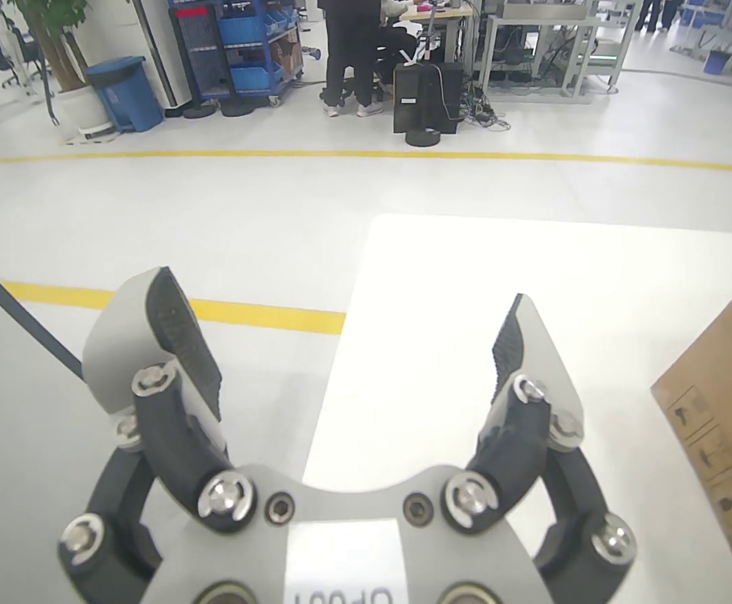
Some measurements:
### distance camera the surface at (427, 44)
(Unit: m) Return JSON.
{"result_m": 2.35}

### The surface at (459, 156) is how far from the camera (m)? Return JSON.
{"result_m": 2.18}

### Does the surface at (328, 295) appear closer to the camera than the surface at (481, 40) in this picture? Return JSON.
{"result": true}

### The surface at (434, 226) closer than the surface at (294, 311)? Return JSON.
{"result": true}

